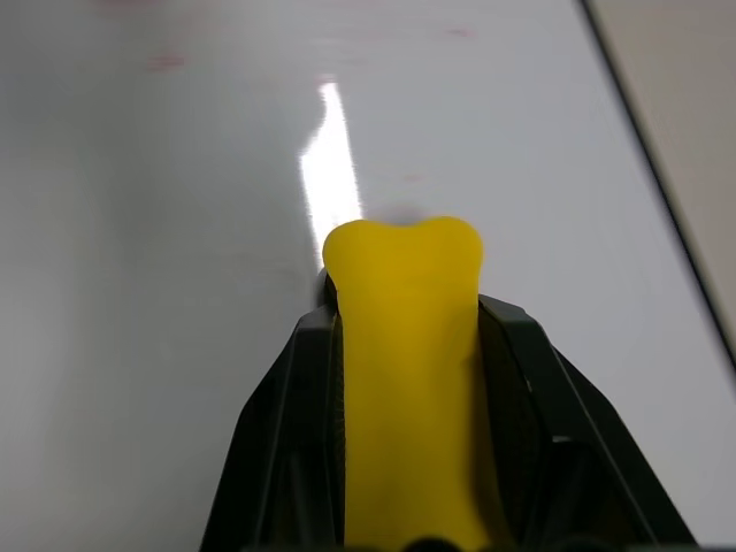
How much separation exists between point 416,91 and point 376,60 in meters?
0.01

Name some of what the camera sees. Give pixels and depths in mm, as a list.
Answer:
- small oblong eraser (401, 381): 84 mm

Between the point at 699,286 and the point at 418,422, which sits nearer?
the point at 418,422

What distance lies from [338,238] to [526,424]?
0.171 ft

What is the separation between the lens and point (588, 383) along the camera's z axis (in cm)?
6.9

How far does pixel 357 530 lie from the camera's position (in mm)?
74

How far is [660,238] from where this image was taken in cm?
12.8

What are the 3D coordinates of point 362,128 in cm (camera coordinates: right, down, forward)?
(0.0, -4.0, 12.4)

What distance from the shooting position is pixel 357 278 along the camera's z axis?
9.3cm

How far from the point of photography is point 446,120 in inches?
5.10

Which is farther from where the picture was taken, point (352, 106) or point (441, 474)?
point (352, 106)

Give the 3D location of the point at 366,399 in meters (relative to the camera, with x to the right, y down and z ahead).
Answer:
(0.001, 0.022, 0.082)

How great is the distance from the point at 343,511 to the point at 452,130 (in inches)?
4.03

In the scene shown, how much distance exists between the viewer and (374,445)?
0.08 metres

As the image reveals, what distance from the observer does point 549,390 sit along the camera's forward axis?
0.217ft

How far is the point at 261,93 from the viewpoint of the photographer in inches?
4.80

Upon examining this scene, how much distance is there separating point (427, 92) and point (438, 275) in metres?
0.06
